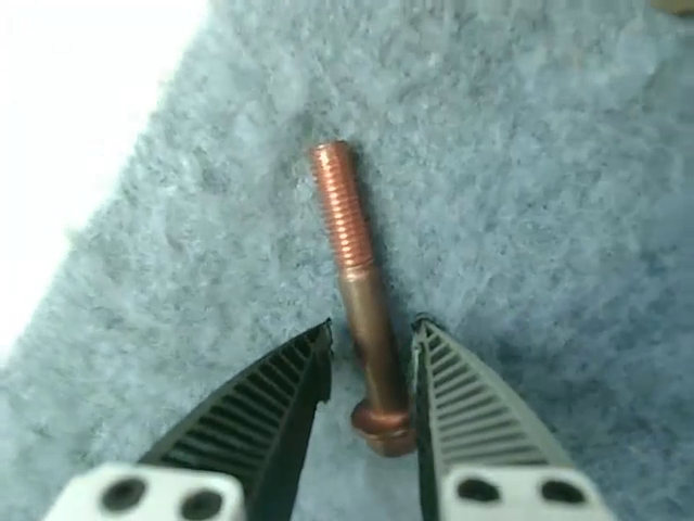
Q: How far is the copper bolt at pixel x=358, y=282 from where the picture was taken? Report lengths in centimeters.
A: 11.3 centimeters.
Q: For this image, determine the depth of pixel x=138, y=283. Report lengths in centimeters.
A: 12.6 centimeters.
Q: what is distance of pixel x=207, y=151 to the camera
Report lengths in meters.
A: 0.112 meters.
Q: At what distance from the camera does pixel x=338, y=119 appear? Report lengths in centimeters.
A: 10.7 centimeters.
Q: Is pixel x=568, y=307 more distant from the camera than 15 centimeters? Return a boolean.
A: False
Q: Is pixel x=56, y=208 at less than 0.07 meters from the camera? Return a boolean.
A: False
